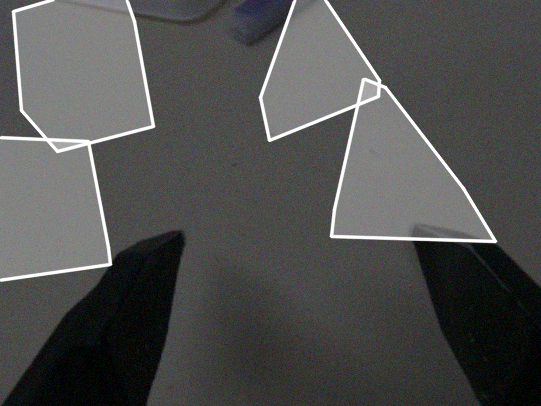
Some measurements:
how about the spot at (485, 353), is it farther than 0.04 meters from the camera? Yes
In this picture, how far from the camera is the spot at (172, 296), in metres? About 0.088 meters
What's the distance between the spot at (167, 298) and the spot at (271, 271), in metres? About 0.039 meters
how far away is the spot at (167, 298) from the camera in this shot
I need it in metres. About 0.085 meters
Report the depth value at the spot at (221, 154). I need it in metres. About 0.150 meters
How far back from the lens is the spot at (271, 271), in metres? About 0.113 meters
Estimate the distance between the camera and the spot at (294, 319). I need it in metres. About 0.102 meters
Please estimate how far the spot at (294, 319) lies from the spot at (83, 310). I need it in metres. About 0.061 meters
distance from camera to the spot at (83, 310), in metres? About 0.060 meters
